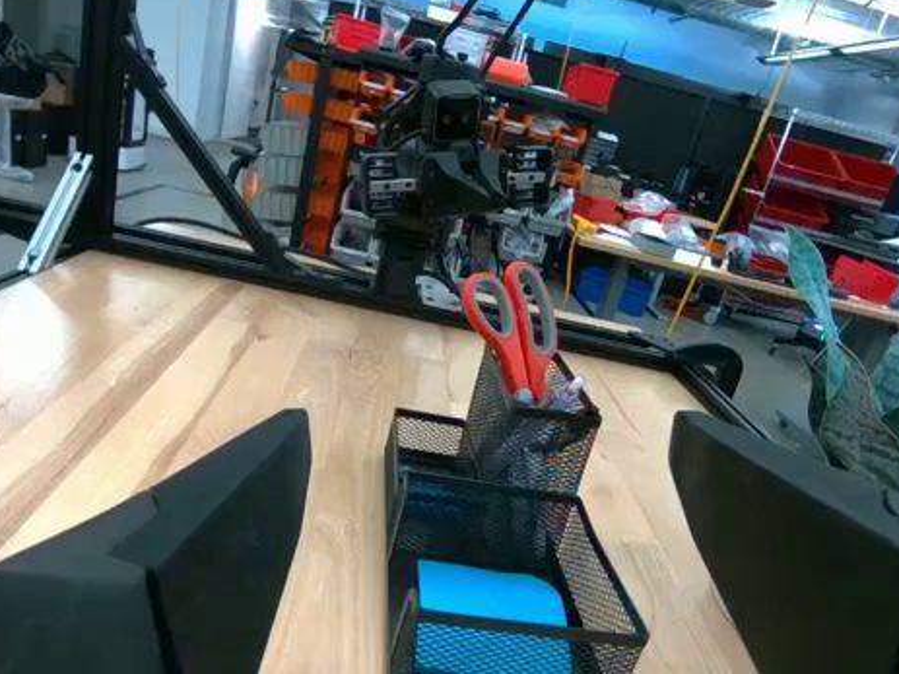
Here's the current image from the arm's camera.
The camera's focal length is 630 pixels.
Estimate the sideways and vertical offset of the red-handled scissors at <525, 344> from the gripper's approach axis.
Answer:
5.1 cm right, 9.4 cm down.
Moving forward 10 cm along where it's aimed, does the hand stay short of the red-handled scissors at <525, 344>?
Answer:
Yes.
